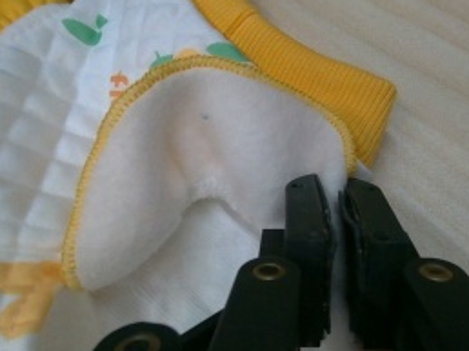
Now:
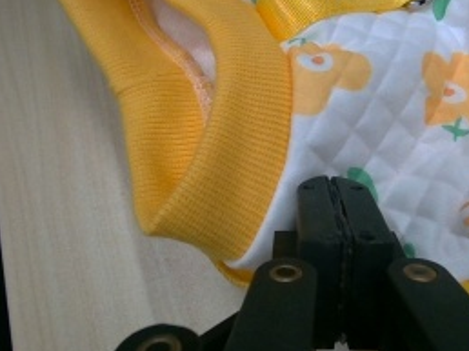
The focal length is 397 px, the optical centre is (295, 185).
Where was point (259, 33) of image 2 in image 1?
out of view
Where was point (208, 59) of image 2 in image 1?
out of view
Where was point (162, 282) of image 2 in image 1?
out of view
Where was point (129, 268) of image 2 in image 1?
out of view
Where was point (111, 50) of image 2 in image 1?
out of view
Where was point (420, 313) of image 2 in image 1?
on the gripper
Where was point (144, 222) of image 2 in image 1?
out of view
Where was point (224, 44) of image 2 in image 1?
out of view
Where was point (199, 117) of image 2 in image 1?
out of view
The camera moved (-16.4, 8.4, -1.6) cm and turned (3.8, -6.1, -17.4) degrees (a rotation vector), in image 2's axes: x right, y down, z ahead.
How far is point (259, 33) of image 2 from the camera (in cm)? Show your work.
Match in image 1: out of view, so can't triangulate
Estimated depth ≈ 9.5 cm
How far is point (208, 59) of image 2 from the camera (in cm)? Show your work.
Match in image 1: out of view, so can't triangulate
Estimated depth ≈ 9.7 cm
